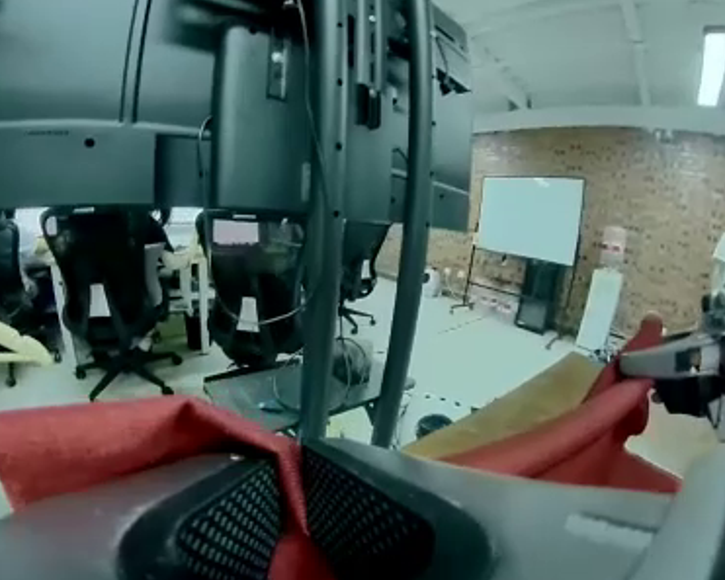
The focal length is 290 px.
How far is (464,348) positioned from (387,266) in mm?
2712

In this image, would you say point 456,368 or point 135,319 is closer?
point 135,319

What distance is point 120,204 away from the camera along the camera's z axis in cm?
27.5

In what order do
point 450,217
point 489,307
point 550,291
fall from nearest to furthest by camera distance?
point 450,217 → point 550,291 → point 489,307

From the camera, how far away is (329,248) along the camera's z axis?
401 millimetres

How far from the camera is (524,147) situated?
140.12 inches

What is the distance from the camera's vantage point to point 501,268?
11.835 ft

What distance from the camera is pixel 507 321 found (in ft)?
11.571

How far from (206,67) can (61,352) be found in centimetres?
211.5

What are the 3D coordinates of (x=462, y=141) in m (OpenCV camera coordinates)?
(0.299, -0.419, 0.812)

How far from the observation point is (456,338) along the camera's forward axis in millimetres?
2821

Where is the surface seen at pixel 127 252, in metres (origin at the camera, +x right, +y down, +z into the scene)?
(-1.033, -0.178, 1.038)

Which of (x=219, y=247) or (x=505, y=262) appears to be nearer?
(x=219, y=247)

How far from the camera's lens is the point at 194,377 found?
4.867 ft

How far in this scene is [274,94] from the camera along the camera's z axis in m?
0.383

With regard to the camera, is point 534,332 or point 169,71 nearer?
point 169,71

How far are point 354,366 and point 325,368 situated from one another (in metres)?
0.258

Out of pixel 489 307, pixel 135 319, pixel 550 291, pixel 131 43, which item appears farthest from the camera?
pixel 489 307

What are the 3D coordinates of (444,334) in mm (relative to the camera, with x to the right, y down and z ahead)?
(799, 428, 2891)

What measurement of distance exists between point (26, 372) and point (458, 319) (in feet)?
12.776

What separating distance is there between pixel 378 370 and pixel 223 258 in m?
0.828

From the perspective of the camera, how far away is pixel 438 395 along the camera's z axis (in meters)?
1.809

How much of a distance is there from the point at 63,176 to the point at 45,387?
5.514 ft
